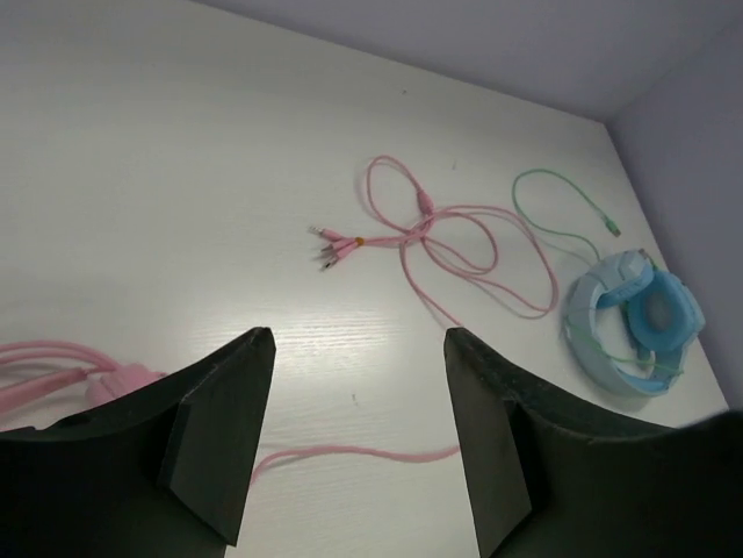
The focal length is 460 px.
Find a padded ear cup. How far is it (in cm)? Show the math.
Location: (664, 319)
Opposite edges: (637, 340), (687, 290)
Size in pixels = √((687 - 637)² + (340 - 290)²) = 71 px
Real size ≈ 9.6 cm
Depth = focal length × real size / size in pixels = 460 × 9.6 / 71 = 62.2 cm
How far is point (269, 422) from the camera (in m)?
0.398
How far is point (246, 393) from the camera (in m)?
0.120
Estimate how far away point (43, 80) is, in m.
0.426
